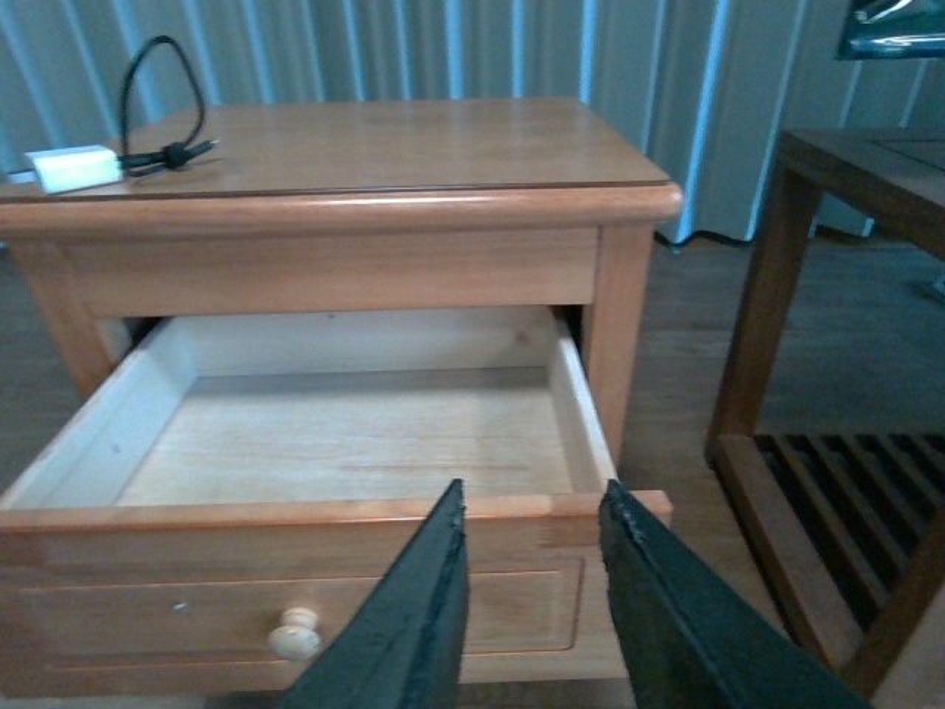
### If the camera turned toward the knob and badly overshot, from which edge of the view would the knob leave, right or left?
Right.

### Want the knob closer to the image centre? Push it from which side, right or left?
Left.

